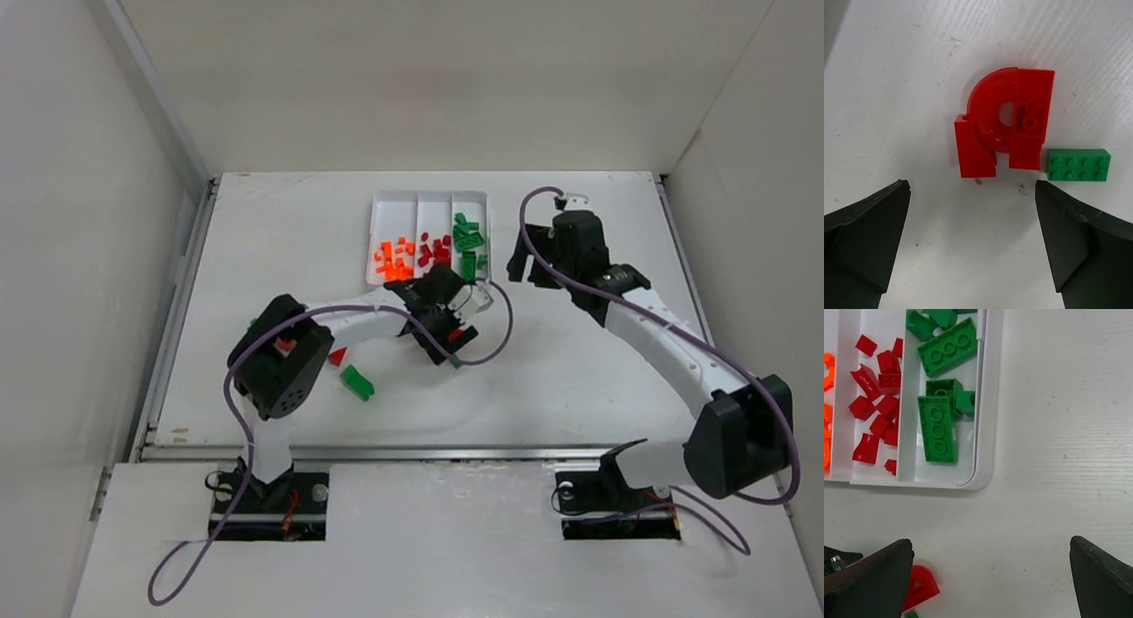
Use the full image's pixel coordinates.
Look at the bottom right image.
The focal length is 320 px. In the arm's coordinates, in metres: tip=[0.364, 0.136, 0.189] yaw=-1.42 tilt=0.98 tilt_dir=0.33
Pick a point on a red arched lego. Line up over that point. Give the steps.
Red arched lego: pixel (920, 586)
Spot straight below the gripper: (1040, 535)
Error right in the picture ≈ -0.119 m
Error up in the picture ≈ -0.051 m
Picture right, in the arm's axes = (cos(yaw), sin(yaw)) = (cos(-1.42), sin(-1.42)) = (0.150, -0.989)
Picture up, in the arm's axes = (-sin(yaw), cos(yaw)) = (0.989, 0.150)
Move = error right × picture right + error up × picture up = -0.119 × (0.150, -0.989) + (-0.051) × (0.989, 0.150) = (-0.068, 0.110) m
Target = tip + move = (0.364, 0.136) + (-0.068, 0.110) = (0.296, 0.246) m
Length of the move = √((-0.068)² + 0.110²) = 0.129 m
Lined up before the move (within 0.02 m)? 0.129 ≥ 0.02, so no
